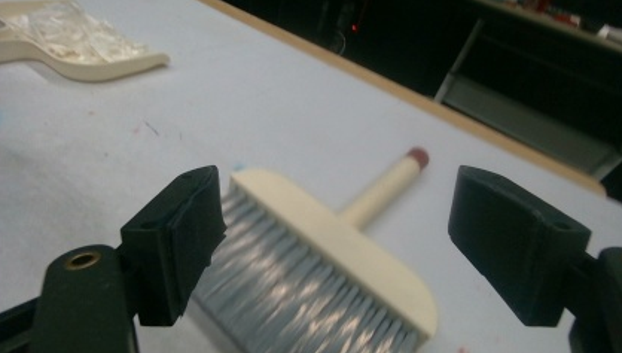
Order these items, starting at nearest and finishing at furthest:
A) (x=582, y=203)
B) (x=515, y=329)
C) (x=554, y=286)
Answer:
(x=554, y=286)
(x=515, y=329)
(x=582, y=203)

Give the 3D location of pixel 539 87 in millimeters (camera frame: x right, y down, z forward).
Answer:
(984, -385, 1384)

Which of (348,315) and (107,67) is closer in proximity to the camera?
(348,315)

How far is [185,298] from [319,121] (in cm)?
29.4

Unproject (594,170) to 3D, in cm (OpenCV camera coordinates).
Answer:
(124.2, -2.6, 141.0)

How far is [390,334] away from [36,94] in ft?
1.097

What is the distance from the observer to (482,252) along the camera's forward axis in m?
0.086

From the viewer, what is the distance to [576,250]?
0.067 m

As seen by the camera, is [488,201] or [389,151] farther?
[389,151]

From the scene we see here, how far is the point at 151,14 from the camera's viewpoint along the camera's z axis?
46.7 cm

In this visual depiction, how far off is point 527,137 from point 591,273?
1736mm

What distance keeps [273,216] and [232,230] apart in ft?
0.088

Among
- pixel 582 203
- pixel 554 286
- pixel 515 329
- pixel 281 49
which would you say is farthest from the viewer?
pixel 281 49

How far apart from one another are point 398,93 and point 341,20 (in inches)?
59.91

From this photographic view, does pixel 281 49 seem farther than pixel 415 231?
Yes

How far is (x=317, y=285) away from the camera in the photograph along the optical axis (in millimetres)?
185

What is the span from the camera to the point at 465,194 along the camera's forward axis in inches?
3.66

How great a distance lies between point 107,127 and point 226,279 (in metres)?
0.177

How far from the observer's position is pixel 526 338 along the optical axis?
0.210m

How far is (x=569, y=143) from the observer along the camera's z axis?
141.9 centimetres

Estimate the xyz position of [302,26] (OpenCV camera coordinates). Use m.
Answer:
(-0.039, -0.718, 1.537)

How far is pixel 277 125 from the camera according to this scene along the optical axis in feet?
1.065

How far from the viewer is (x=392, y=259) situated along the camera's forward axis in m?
0.201
